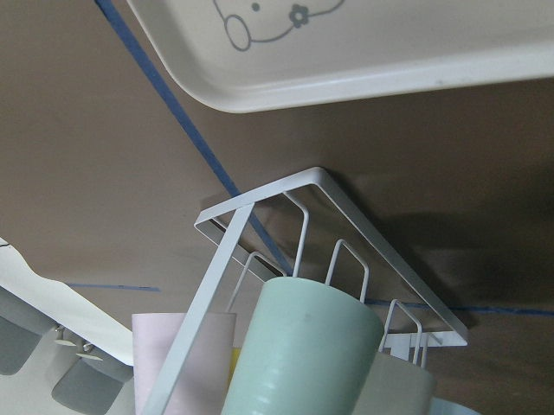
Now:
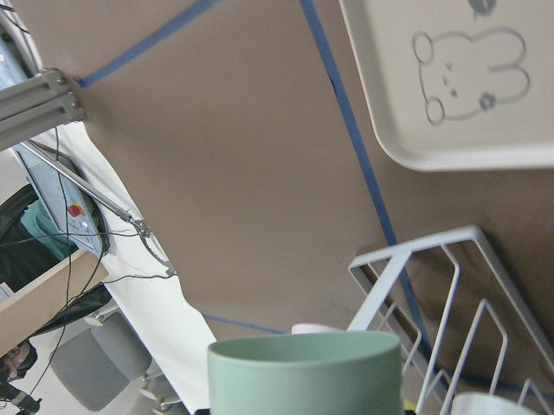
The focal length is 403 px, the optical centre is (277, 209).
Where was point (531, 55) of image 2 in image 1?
out of view
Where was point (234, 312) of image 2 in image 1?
[97, 278]
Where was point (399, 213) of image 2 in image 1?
[231, 160]
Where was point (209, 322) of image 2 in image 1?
[77, 289]
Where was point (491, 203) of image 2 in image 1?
[327, 139]
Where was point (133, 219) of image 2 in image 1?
out of view
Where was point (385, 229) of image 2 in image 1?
[222, 179]
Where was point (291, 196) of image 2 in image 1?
[102, 154]
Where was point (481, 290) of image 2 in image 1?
[337, 227]
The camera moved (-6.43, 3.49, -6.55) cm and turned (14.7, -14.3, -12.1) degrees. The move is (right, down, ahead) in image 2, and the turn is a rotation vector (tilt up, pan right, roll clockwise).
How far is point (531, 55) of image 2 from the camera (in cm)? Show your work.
In image 1: out of view, so can't triangulate
Depth by eye ≈ 22.8 cm
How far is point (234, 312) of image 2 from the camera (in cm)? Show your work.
In image 1: (97, 278)
Lens distortion: small
Corrected for the turn = (97, 278) rotated by (-14.7, 14.3, 12.1) degrees = (179, 351)
Disparity in x = 179 − 234 = -55 px
Pixels from centre = 179 − 277 = -98 px
Depth = (focal length × move right − pixels from centre × move ahead) ÷ disparity = (403 × (-6.43) − (-98) × (-6.55)) ÷ (-55) = (-2591.29 − 641.9) ÷ (-55) = -3233.19 ÷ (-55) = 58.8 cm
